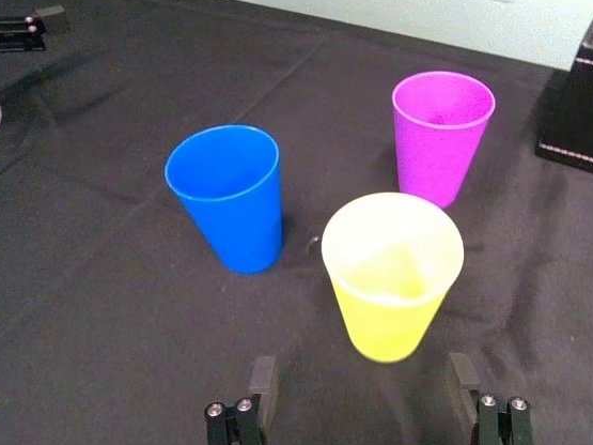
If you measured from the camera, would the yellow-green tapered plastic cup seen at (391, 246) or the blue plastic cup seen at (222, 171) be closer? the yellow-green tapered plastic cup
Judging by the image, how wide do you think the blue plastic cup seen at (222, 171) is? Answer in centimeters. approximately 5.5 cm
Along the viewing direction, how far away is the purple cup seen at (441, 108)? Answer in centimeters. approximately 30.0 cm
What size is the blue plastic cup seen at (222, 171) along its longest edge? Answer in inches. approximately 3.4 in
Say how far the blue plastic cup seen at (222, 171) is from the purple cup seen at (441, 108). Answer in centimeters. approximately 15.9 cm
